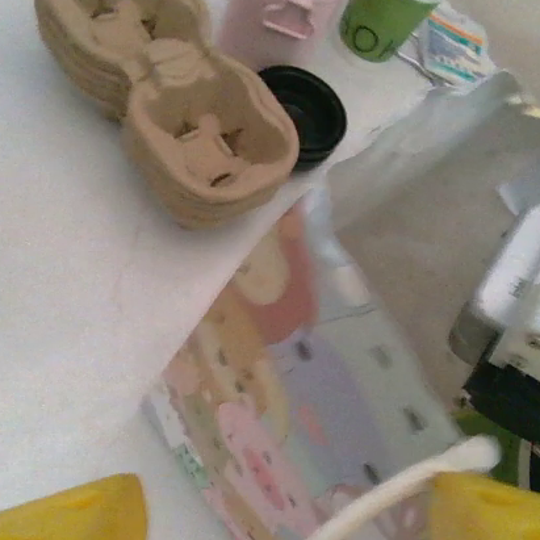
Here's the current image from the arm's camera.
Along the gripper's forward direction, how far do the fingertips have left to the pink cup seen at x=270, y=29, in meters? ~0.409 m
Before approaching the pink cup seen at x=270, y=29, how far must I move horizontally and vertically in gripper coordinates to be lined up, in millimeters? left 11 mm and up 95 mm
